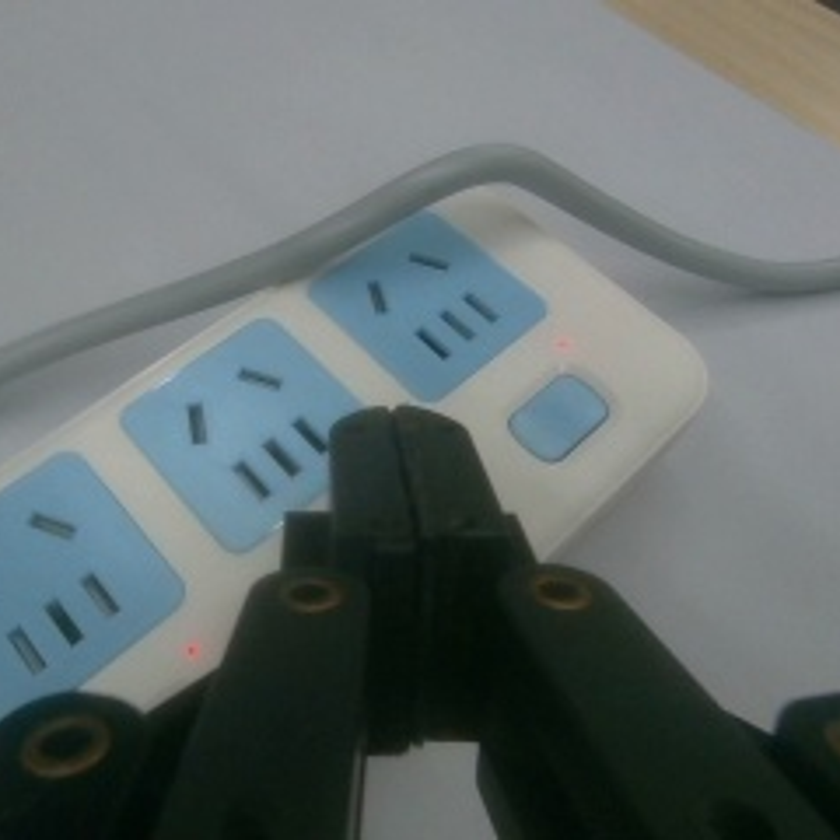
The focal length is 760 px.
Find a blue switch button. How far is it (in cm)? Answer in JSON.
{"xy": [565, 411], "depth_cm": 13.4}
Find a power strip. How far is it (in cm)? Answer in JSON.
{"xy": [71, 579], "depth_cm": 11.6}
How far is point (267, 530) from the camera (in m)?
0.121
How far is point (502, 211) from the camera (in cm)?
15.6
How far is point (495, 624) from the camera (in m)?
0.072
